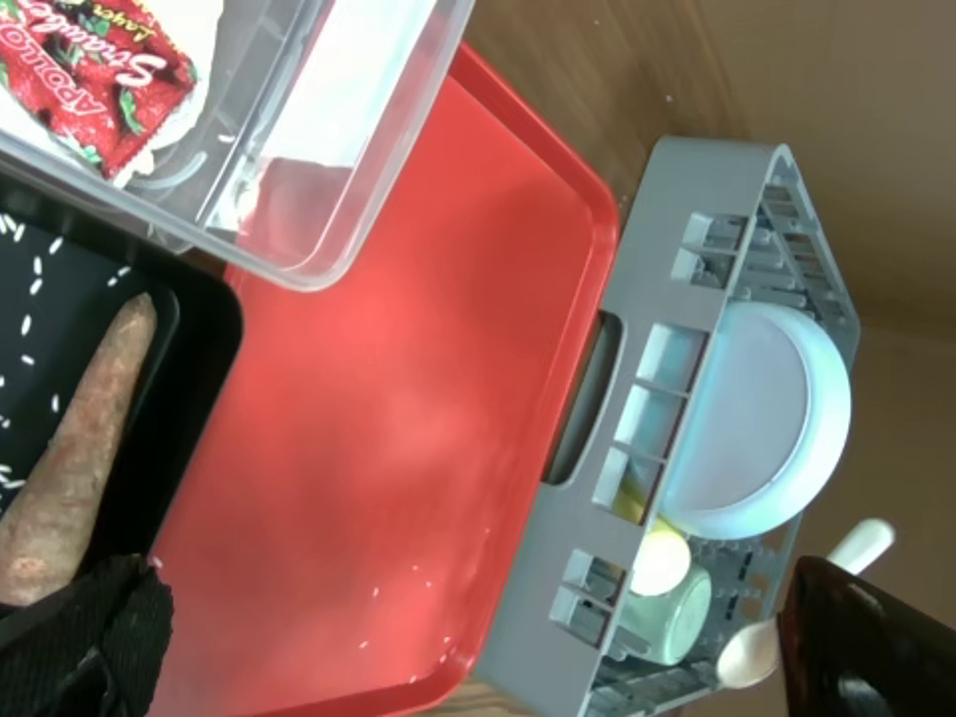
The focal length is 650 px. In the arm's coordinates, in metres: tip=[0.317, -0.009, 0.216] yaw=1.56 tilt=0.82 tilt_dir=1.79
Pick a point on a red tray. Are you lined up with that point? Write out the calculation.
Red tray: at (337, 548)
Spot straight below the gripper: (45, 326)
Error right in the picture ≈ 0.128 m
Error up in the picture ≈ -0.158 m
Picture right, in the arm's axes = (cos(yaw), sin(yaw)) = (cos(1.56), sin(1.56)) = (0.011, 1.000)
Picture up, in the arm's axes = (-sin(yaw), cos(yaw)) = (-1.000, 0.011)
Move = error right × picture right + error up × picture up = 0.128 × (0.011, 1.000) + (-0.158) × (-1.000, 0.011) = (0.159, 0.126) m
Target = tip + move = (0.317, -0.009) + (0.159, 0.126) = (0.476, 0.117) m
Distance to move = √(0.159² + 0.126²) = 0.203 m
Lined up (within 0.02 m)? 0.203 ≥ 0.02, so no
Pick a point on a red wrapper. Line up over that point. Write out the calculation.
Red wrapper: at (84, 58)
Spot straight below the gripper: (45, 326)
Error right in the picture ≈ 0.019 m
Error up in the picture ≈ 0.094 m
Picture right, in the arm's axes = (cos(yaw), sin(yaw)) = (cos(1.56), sin(1.56)) = (0.011, 1.000)
Picture up, in the arm's axes = (-sin(yaw), cos(yaw)) = (-1.000, 0.011)
Move = error right × picture right + error up × picture up = 0.019 × (0.011, 1.000) + 0.094 × (-1.000, 0.011) = (-0.094, 0.020) m
Target = tip + move = (0.317, -0.009) + (-0.094, 0.020) = (0.223, 0.011) m
Distance to move = √((-0.094)² + 0.020²) = 0.096 m
Lined up to begin with (within 0.02 m)? 0.096 ≥ 0.02, so no
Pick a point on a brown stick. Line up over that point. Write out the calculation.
Brown stick: at (40, 540)
Spot straight below the gripper: (45, 326)
Error right in the picture ≈ -0.019 m
Error up in the picture ≈ -0.073 m
Picture right, in the arm's axes = (cos(yaw), sin(yaw)) = (cos(1.56), sin(1.56)) = (0.011, 1.000)
Picture up, in the arm's axes = (-sin(yaw), cos(yaw)) = (-1.000, 0.011)
Move = error right × picture right + error up × picture up = -0.019 × (0.011, 1.000) + (-0.073) × (-1.000, 0.011) = (0.073, -0.020) m
Target = tip + move = (0.317, -0.009) + (0.073, -0.020) = (0.390, -0.029) m
Distance to move = √(0.073² + (-0.020)²) = 0.076 m
Lined up to begin with (within 0.02 m)? 0.076 ≥ 0.02, so no
